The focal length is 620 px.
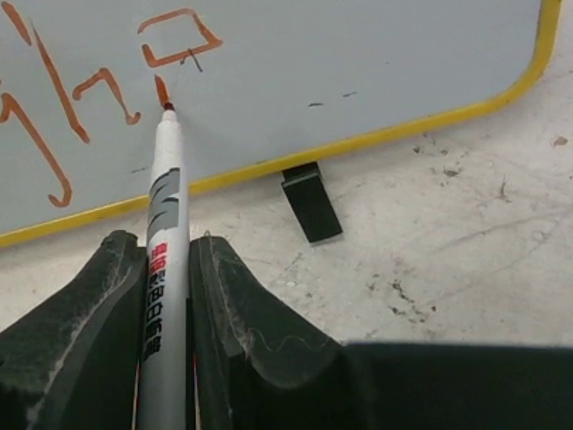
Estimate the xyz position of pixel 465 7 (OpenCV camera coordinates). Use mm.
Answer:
(51, -60, 183)

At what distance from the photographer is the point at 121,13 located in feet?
0.528

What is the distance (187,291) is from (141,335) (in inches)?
0.59

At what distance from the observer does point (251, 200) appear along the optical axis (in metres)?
0.238

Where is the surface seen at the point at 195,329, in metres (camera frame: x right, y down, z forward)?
(-0.016, 0.020, 0.109)

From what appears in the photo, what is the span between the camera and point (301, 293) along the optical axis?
0.742 feet

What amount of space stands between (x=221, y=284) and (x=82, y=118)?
0.342 ft

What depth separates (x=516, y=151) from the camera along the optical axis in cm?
24.2

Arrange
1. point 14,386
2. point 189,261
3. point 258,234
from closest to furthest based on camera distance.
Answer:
point 14,386, point 189,261, point 258,234

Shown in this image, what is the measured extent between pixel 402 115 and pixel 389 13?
40mm

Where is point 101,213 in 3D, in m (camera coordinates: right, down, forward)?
(-0.067, 0.000, 0.216)

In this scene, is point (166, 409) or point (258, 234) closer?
point (166, 409)

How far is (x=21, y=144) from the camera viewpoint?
18.6 centimetres

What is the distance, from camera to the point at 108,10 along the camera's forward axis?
0.159 m

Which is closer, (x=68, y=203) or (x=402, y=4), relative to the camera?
(x=402, y=4)

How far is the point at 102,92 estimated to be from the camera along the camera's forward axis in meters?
0.179

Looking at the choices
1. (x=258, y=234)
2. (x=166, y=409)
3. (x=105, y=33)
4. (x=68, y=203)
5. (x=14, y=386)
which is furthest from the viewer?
(x=258, y=234)

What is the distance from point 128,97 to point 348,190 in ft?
0.308

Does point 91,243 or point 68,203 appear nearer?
point 68,203

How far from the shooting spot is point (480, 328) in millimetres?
221

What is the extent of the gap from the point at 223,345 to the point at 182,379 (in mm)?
27

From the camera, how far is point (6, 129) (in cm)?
18.1

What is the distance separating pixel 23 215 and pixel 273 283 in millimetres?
93
